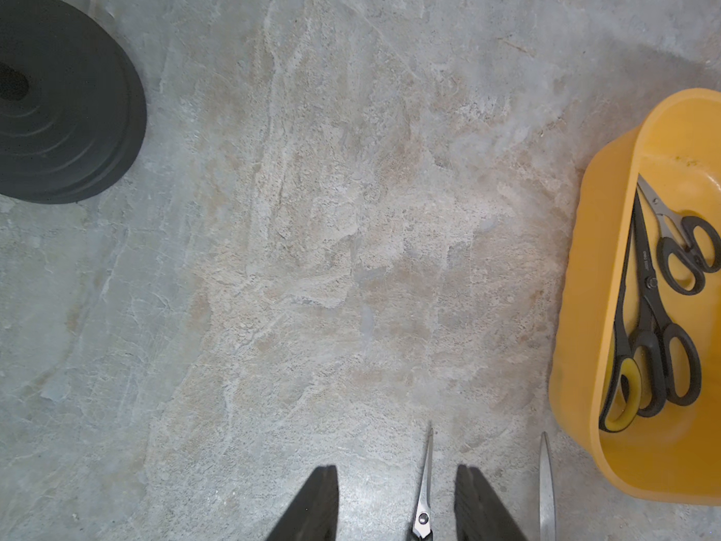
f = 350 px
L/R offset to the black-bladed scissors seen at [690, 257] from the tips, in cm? right 23.2
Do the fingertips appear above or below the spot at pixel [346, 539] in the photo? above
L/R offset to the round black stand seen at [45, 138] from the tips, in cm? left 19.8
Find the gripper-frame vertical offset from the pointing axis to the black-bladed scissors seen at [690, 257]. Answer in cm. down 2.4
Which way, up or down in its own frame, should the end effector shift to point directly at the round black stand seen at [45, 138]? up
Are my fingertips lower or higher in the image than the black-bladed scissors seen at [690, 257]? lower
